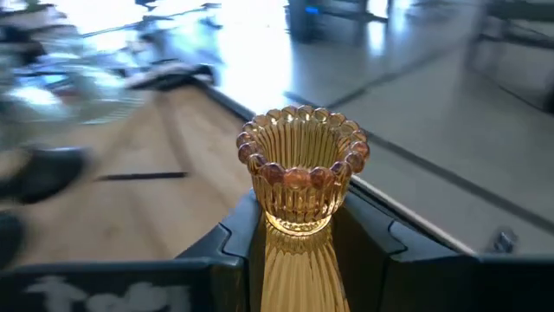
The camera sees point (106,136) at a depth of 289 mm.
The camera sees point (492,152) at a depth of 1664 mm.
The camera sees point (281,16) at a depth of 3792 mm.
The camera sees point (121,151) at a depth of 524 mm.
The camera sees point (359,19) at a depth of 3206 mm.
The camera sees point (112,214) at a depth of 402 mm.
